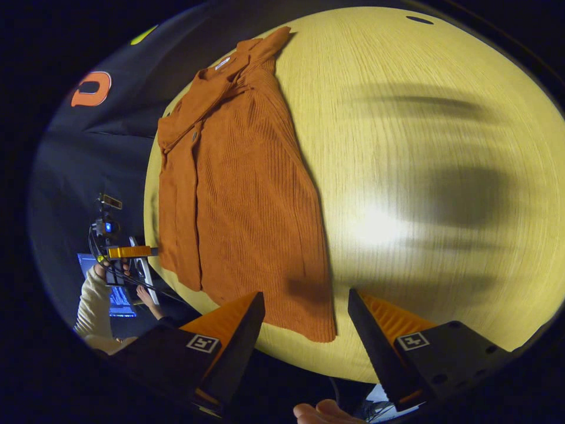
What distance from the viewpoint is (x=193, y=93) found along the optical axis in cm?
36.0

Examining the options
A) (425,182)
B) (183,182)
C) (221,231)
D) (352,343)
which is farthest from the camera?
(183,182)

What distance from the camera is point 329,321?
5.35 inches

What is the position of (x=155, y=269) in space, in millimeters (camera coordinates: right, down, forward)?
(-483, 231, 556)

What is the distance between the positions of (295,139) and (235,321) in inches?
7.01

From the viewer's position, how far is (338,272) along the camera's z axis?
5.60 inches

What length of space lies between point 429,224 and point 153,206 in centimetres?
63.5

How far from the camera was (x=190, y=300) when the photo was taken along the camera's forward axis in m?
0.34

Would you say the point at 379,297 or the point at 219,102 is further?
the point at 219,102

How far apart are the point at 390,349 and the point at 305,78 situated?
27.8 cm

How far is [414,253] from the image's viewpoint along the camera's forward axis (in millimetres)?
105

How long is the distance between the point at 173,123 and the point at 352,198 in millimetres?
521

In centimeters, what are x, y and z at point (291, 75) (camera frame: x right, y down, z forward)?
(0.3, -20.1, 18.4)

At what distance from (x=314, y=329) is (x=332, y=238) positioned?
0.10m

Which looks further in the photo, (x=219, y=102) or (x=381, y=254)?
(x=219, y=102)

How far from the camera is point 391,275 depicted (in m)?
0.11

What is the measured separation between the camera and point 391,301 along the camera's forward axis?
0.368 ft

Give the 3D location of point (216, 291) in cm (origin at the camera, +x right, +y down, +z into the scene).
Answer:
(-10.1, 13.0, 24.5)

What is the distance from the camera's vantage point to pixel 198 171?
27.7cm

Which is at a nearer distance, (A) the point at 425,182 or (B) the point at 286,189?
(A) the point at 425,182

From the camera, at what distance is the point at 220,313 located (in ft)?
0.34

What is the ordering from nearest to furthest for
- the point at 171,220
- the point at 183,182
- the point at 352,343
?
the point at 352,343, the point at 183,182, the point at 171,220

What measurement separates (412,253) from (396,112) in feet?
0.41
